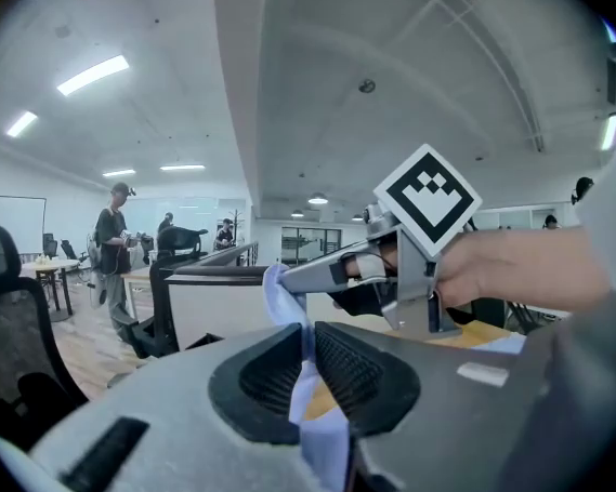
(1) quick q: point column 316, row 313 farther from cam than point column 404, row 290?
Solution: Yes.
(2) Depth of point column 160, row 189 from the viewer?
Solution: I'd say 375 cm.
(3) What depth would a depth sensor at the camera report for point column 335, row 276?
Solution: The camera is 13 cm from point column 335, row 276.
(4) Please report the distance between the lens and point column 204, row 208.
Solution: Depth: 425 cm.
(5) What's the distance to point column 185, row 332 from the camera position?
Solution: Somewhere near 39 cm.
(6) Could you work out the distance between point column 185, row 332 and point column 160, row 189?
Solution: Around 563 cm.
